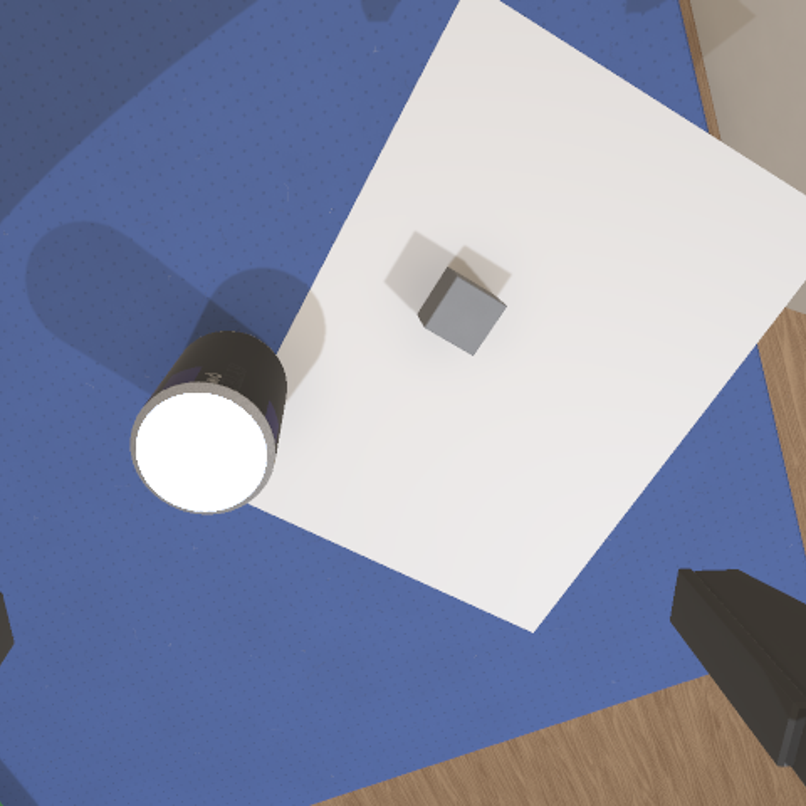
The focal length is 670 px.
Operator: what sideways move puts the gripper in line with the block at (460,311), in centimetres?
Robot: 8 cm to the right or so.
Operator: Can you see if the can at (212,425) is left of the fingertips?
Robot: Yes
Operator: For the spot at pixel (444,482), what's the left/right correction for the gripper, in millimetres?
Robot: 80 mm to the right, more or less.
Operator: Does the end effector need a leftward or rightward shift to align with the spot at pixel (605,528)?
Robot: Easy: right.
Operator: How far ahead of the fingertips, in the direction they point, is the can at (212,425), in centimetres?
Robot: 22 cm more.
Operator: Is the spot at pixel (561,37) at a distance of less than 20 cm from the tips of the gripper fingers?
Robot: No
